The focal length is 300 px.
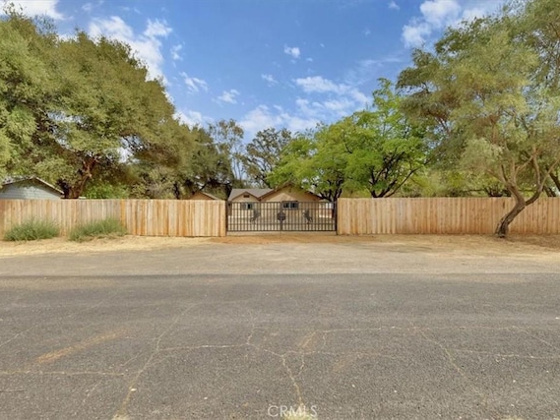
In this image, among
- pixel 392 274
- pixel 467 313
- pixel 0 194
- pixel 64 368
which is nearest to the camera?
pixel 64 368

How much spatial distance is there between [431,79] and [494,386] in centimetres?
1153

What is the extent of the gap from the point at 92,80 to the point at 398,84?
43.4 feet

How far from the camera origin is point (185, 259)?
7.63 m

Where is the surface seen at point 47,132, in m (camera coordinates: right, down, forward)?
(-9.46, -3.17, 12.35)

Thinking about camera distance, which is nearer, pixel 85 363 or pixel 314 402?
pixel 314 402

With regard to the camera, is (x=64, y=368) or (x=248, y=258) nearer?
(x=64, y=368)

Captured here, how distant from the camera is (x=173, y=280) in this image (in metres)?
5.39

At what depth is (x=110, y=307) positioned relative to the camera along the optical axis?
3.98 meters

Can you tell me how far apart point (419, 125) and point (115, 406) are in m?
16.3

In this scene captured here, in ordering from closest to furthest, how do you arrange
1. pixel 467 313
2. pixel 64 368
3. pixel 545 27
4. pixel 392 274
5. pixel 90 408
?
pixel 90 408 → pixel 64 368 → pixel 467 313 → pixel 392 274 → pixel 545 27

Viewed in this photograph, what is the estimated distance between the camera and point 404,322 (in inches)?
136

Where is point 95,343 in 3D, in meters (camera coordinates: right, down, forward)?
(-1.79, 1.30, 2.95)

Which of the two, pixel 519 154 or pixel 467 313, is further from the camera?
pixel 519 154

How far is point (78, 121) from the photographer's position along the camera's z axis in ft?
42.1

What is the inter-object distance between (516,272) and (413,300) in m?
3.06

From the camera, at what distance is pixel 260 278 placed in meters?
5.49

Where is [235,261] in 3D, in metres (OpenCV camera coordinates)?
(-1.06, 1.23, 7.30)

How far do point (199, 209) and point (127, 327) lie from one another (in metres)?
9.35

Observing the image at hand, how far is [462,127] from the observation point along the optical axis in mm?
10376

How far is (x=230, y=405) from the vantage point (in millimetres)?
2050

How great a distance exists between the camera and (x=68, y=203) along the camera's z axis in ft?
39.0

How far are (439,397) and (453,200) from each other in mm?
12473
